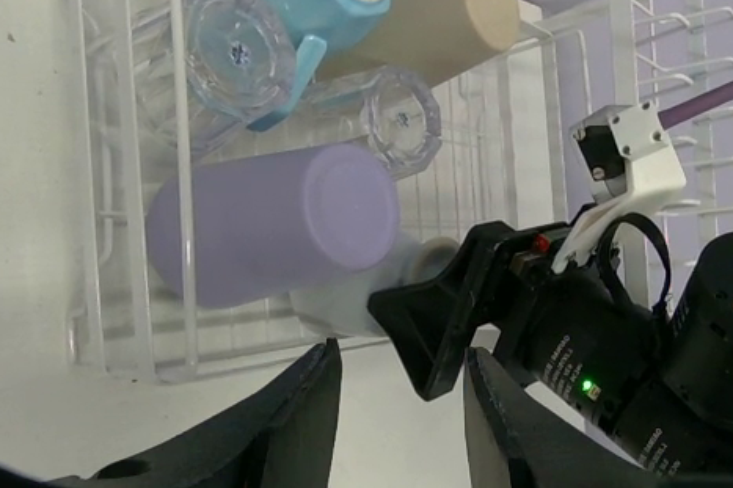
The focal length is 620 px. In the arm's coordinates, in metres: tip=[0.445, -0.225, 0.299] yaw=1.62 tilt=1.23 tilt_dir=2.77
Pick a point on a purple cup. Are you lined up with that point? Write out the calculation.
Purple cup: pixel (272, 237)
Going straight down, the gripper lands at: (21, 363)
Offset right in the image: about 0.053 m
Offset up in the image: about 0.058 m
Image right, in the arm's axes = (cos(yaw), sin(yaw)) = (cos(1.62), sin(1.62)) = (-0.049, 0.999)
Image up, in the arm's axes = (-sin(yaw), cos(yaw)) = (-0.999, -0.049)
Move = offset right * image right + offset up * image up = 0.053 * (-0.049, 0.999) + 0.058 * (-0.999, -0.049) = (-0.061, 0.050) m
Goal = tip + move = (0.445, -0.225) + (-0.061, 0.050) = (0.384, -0.175) m
Length of the move = sqrt((-0.061)^2 + 0.050^2) = 0.079 m
Lined up (within 0.02 m)? 0.079 >= 0.02, so no
